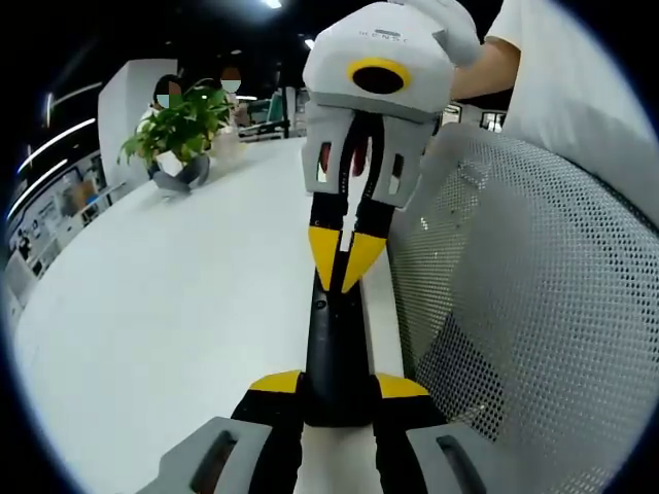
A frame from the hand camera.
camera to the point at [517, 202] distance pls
about 12.2 centimeters
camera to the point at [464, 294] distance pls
about 15.3 centimeters
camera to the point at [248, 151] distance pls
about 87.9 centimeters
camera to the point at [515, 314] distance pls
about 10.9 centimeters
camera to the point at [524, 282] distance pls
about 10.8 centimeters
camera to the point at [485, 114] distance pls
about 397.8 centimeters
